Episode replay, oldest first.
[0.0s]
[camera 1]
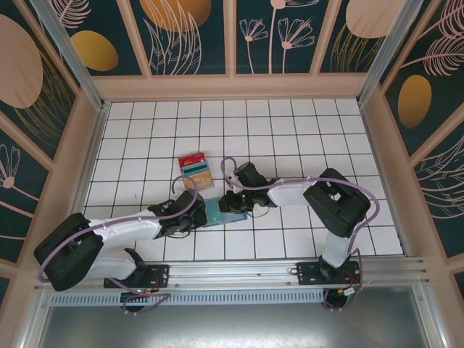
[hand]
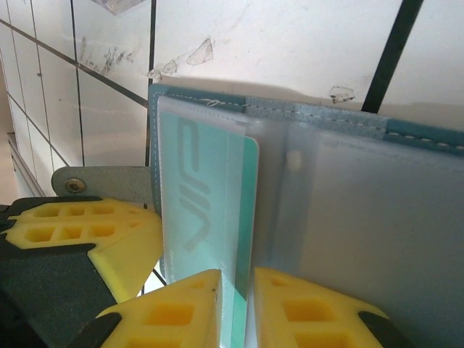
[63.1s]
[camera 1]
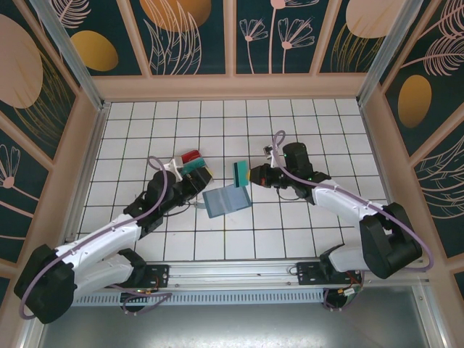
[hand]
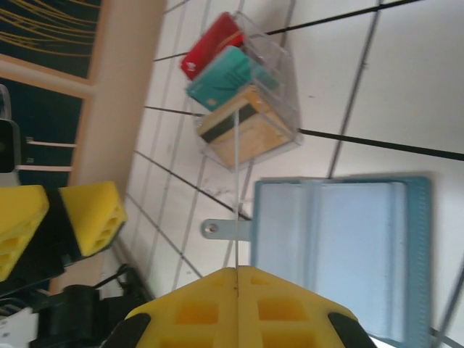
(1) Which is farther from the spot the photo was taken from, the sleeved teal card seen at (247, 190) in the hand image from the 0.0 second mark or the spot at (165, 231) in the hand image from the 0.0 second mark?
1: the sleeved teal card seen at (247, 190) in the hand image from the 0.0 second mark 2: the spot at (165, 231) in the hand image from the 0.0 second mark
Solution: 2
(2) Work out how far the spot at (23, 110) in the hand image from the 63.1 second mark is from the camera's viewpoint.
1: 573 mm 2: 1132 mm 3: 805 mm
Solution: 1
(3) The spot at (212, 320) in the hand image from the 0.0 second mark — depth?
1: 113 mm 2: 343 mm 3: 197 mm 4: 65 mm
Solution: 4
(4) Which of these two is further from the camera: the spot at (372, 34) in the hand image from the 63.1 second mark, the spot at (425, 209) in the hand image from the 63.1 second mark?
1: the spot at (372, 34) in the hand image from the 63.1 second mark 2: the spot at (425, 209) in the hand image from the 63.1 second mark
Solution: 1
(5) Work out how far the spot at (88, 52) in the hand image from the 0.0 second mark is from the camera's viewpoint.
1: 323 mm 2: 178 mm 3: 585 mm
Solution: 2
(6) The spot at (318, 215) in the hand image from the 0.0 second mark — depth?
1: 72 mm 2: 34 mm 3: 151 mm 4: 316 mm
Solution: 1
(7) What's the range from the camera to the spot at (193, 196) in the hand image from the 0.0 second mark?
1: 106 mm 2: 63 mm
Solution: 1
